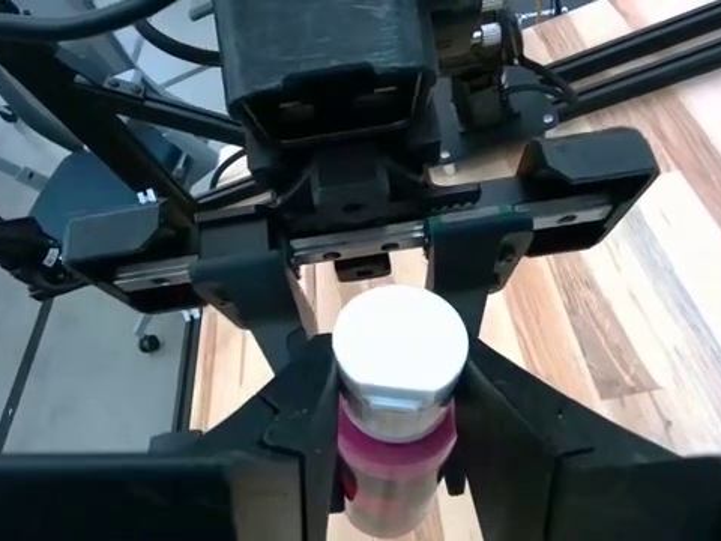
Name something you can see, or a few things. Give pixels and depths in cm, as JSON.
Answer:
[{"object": "cap", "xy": [388, 436], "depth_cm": 10.4}]

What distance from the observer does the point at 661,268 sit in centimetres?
39.4

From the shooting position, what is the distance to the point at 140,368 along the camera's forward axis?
1.747 metres

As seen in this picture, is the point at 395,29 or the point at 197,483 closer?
the point at 197,483

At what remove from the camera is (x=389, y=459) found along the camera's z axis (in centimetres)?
10.6

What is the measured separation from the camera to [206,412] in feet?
1.558

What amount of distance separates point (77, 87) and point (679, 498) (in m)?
0.509

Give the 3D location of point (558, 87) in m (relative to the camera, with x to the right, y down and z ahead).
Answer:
(0.203, -0.188, 0.506)

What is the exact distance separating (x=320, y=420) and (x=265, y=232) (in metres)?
0.087

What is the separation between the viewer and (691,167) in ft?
1.418

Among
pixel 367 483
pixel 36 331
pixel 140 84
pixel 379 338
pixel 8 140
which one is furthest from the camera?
pixel 8 140

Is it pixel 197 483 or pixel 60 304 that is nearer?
pixel 197 483

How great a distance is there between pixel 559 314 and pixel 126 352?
5.866 ft

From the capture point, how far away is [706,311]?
364 millimetres

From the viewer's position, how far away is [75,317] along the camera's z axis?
6.765ft

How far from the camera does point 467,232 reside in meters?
0.139

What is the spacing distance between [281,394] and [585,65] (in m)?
0.561

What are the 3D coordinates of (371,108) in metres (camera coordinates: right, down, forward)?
(0.003, -0.040, 0.121)
